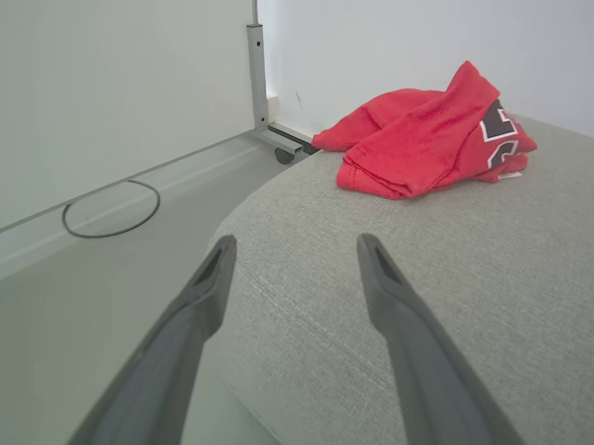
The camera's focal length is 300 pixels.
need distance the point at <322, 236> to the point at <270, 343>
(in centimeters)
The distance is about 9.7 centimeters.
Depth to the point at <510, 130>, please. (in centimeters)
Depth: 26.0 centimeters.
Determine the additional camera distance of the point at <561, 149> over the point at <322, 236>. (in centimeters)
About 8.5 centimeters.
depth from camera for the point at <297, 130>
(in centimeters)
I'd estimate 97.5 centimeters.
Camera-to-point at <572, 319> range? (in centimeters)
It's 18.6 centimeters away.
